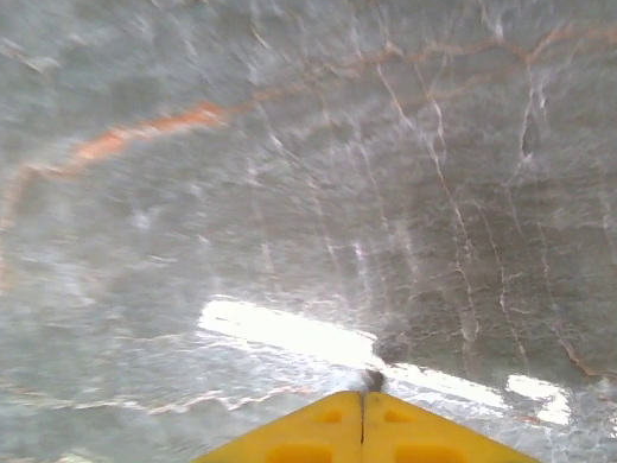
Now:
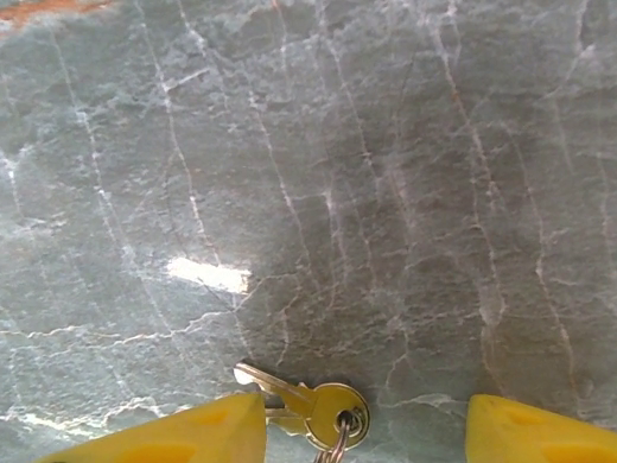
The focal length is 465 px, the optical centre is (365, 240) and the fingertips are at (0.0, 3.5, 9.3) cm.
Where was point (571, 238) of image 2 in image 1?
[523, 279]
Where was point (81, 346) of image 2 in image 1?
[175, 349]
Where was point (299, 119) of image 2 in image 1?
[340, 195]
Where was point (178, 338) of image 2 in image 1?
[246, 346]
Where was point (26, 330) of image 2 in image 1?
[136, 336]
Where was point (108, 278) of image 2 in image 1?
[199, 299]
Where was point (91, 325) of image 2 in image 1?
[184, 334]
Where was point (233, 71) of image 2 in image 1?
[298, 163]
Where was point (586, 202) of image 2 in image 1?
[532, 255]
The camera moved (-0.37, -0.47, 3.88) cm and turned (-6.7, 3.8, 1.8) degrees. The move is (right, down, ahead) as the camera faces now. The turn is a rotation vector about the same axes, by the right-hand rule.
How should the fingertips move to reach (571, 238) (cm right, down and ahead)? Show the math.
In image 1: (523, 279)
Lens distortion: small
With the camera's turn undone = (523, 279) rotated by (6.7, -3.8, -1.8) degrees = (489, 220)
Shift in x = 489 - 571 = -82 px
Pixels from centre = 489 - 365 = 124 px
Depth = (focal length * move right - pixels from centre * move ahead) / shift = (465 * (-0.37) - 124 * 3.88) / (-82) = (-172.05 - 481.12) / (-82) = -653.17 / (-82) = 8.0 cm
Right of the camera = (x - centre x) * depth / focal length = (571 - 365) * 8.0 / 465 = 3.5 cm
Down from the camera = (y - centre y) * depth / focal length = (238 - 240) * 8.0 / 465 = 0.0 cm
From the fingertips = (right, down, depth) - fingertips = (3.5, 0.0, 8.0) - (0.0, 3.5, 9.3) = (3.5, -3.5, -1.3) cm
Between the fingers? no
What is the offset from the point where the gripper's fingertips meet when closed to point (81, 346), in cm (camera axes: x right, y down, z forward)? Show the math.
In image 1: (175, 349)
Lens distortion: small
With the camera's turn undone = (175, 349) rotated by (6.7, -3.8, -1.8) degrees = (145, 302)
Shift in x = 145 - 81 = 64 px
Pixels from centre = 145 - 365 = -220 px
Depth = (focal length * move right - pixels from centre * move ahead) / shift = (465 * (-0.37) - (-220) * 3.88) / 64 = (-172.05 - (-853.6)) / 64 = 681.55 / 64 = 10.6 cm
Right of the camera = (x - centre x) * depth / focal length = (81 - 365) * 10.6 / 465 = -6.5 cm
Down from the camera = (y - centre y) * depth / focal length = (346 - 240) * 10.6 / 465 = 2.4 cm
From the fingertips = (right, down, depth) - fingertips = (-6.5, 2.4, 10.6) - (0.0, 3.5, 9.3) = (-6.5, -1.1, 1.3) cm
Between the fingers? no
